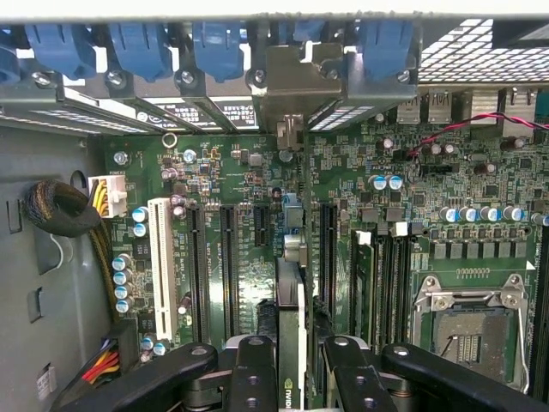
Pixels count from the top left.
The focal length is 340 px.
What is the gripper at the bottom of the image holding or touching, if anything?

An NVIDIA graphics card

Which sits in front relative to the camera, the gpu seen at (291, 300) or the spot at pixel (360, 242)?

gpu seen at (291, 300)

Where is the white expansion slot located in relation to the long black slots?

The white expansion slot is to the left of the long black slots.

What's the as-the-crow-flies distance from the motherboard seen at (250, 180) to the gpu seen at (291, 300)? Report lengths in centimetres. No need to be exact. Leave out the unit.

10

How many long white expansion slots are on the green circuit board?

One

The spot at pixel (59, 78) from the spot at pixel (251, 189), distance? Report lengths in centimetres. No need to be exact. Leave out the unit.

13

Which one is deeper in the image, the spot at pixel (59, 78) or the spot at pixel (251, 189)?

spot at pixel (251, 189)

